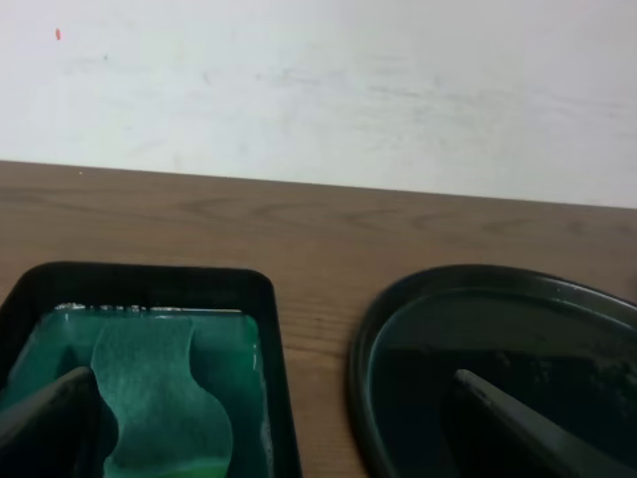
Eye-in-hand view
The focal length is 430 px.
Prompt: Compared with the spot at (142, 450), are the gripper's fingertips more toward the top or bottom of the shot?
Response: top

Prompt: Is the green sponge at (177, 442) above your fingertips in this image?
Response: no

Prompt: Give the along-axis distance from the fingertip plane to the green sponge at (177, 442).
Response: 0.090 metres

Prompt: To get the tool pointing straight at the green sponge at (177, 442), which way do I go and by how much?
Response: 0.051 metres to the left and 0.129 metres down

